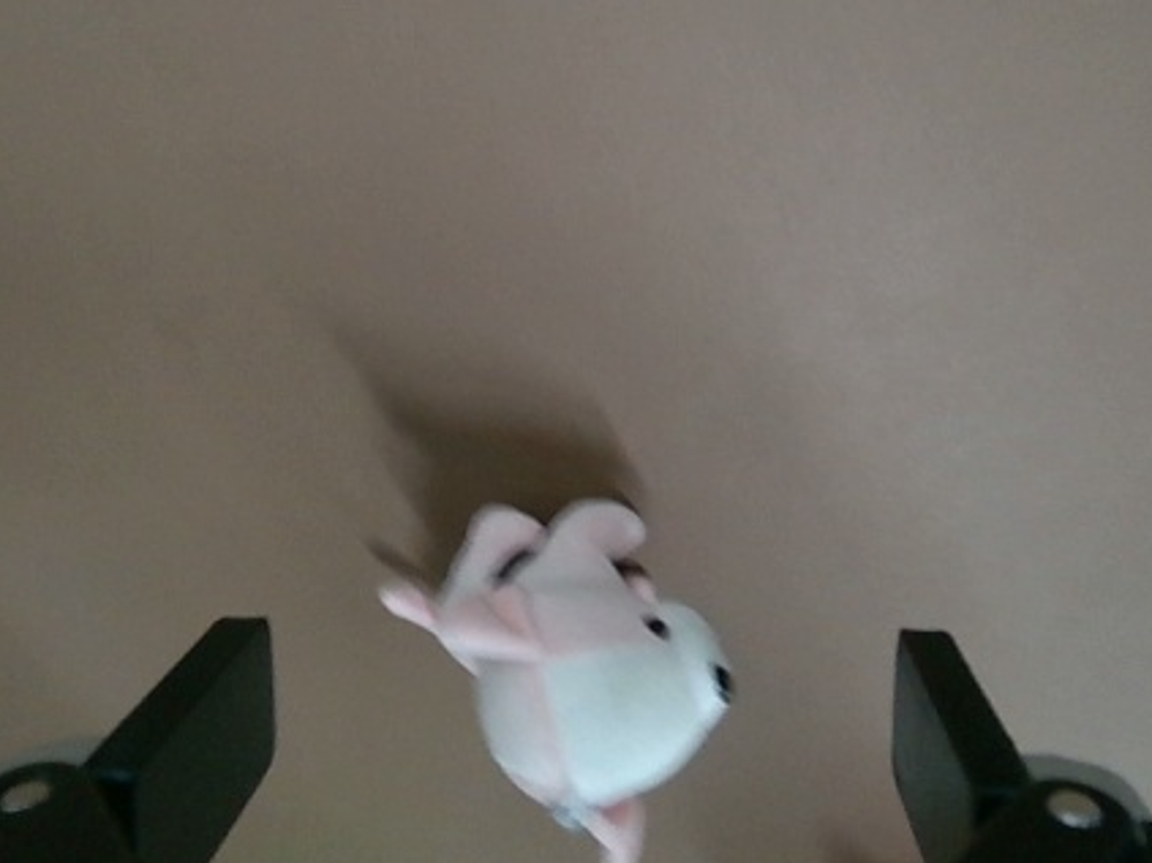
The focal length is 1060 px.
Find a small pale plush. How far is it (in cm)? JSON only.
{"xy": [603, 684], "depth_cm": 45.4}
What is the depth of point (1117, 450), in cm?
59.0
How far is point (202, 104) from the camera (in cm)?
49.0
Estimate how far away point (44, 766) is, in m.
0.108
